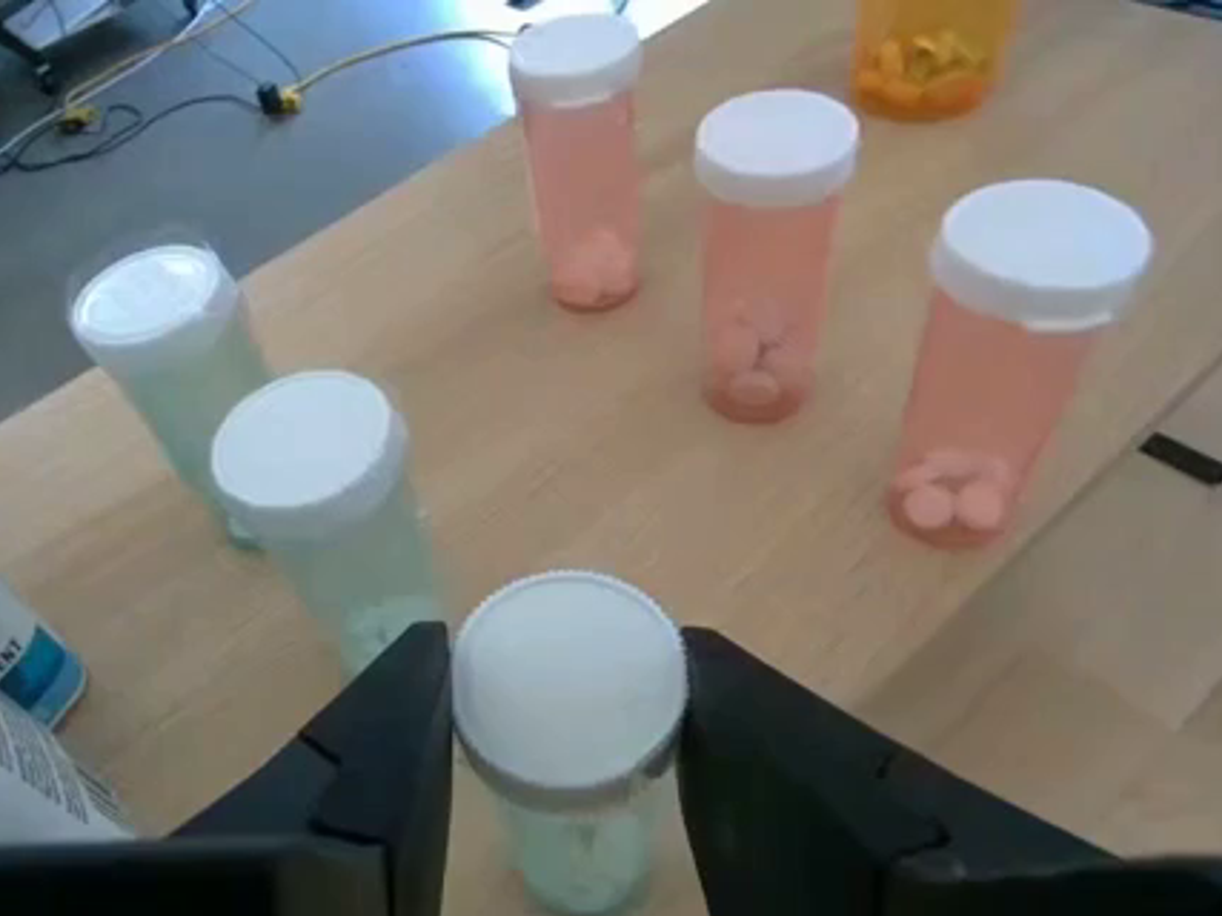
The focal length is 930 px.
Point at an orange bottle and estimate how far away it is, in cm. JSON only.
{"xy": [922, 44], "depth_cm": 23.9}
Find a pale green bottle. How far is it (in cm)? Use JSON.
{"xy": [565, 728], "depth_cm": 9.5}
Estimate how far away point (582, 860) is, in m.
0.121
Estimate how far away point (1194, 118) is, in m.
0.233
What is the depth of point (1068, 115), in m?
0.242
